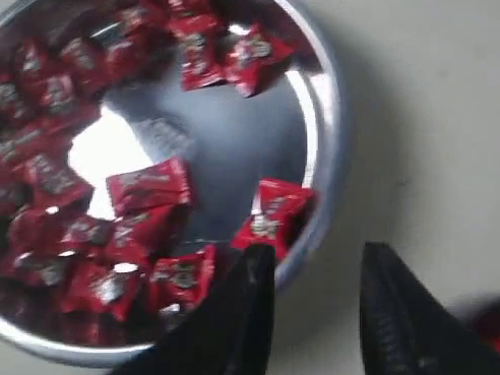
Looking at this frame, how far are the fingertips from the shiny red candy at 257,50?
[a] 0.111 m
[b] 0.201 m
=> b
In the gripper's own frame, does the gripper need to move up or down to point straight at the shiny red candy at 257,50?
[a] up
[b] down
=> a
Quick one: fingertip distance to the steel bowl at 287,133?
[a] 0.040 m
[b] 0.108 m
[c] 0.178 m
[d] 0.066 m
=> c
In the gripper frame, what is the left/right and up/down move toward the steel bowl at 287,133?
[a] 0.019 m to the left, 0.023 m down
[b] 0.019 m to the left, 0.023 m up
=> a
